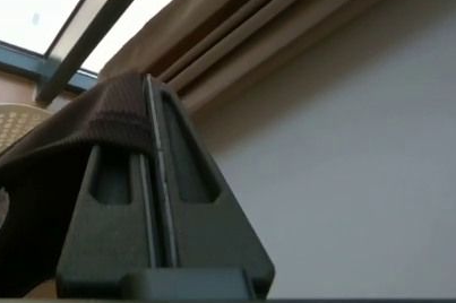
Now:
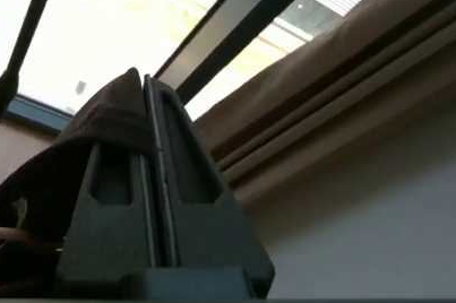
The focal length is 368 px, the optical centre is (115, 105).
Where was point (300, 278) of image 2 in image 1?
[228, 189]
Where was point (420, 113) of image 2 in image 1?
[345, 20]
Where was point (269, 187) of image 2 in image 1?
[200, 104]
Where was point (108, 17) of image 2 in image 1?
out of view
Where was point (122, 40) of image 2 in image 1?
out of view
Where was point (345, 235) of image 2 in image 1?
[270, 146]
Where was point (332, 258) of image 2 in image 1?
[257, 168]
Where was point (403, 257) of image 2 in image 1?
[318, 162]
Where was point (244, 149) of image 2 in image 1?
[177, 67]
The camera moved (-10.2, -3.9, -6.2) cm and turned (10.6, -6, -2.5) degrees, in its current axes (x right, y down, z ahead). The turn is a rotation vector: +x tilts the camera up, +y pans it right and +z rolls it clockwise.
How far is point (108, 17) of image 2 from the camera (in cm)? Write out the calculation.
Same point in image 1: out of view, so can't triangulate
Depth ≈ 127.1 cm
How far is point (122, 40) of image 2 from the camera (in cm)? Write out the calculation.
Same point in image 1: out of view, so can't triangulate
Depth ≈ 134.1 cm
